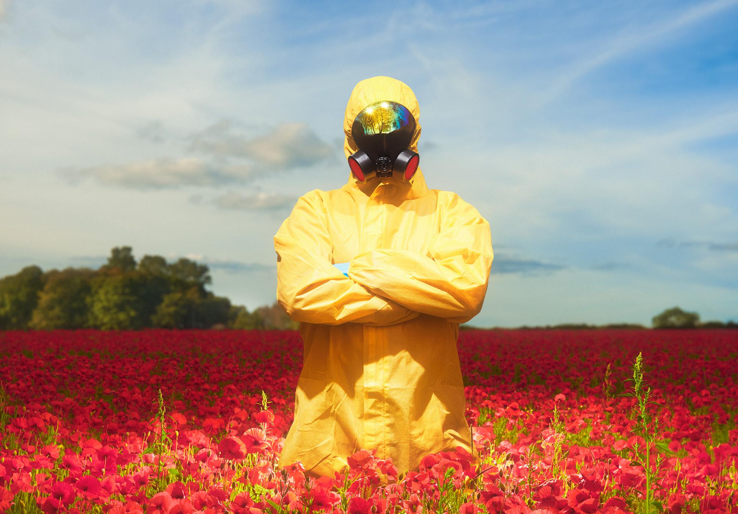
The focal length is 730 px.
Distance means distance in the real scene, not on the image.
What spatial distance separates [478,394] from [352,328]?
4.37m

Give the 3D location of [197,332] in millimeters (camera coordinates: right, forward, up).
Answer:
(-4579, 19949, -1973)

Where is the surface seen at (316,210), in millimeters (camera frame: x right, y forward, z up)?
(-323, 4481, 293)

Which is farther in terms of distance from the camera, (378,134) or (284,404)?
(284,404)

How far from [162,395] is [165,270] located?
44.8 metres

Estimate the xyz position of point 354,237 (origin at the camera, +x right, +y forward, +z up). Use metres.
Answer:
(-0.09, 4.42, 0.12)

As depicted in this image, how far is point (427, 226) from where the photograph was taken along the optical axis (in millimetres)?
4452

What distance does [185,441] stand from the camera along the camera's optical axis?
5.34 meters

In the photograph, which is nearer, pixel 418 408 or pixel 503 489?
pixel 503 489

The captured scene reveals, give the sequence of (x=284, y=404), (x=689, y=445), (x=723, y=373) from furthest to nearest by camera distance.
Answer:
(x=723, y=373) → (x=284, y=404) → (x=689, y=445)

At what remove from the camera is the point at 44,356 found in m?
11.7

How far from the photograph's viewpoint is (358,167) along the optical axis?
4.28m

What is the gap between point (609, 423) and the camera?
7.06 meters

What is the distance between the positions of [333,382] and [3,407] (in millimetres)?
4164

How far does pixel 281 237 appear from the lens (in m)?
4.35

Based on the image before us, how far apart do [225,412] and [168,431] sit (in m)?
0.92

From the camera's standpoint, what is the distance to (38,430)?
6.26 metres

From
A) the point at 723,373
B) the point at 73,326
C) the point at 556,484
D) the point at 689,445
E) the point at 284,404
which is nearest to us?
the point at 556,484

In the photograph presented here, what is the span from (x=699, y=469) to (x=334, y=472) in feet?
6.90

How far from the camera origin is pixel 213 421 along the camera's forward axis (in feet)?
19.9

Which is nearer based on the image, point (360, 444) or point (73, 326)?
point (360, 444)

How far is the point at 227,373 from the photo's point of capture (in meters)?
9.74

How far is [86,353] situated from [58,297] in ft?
150
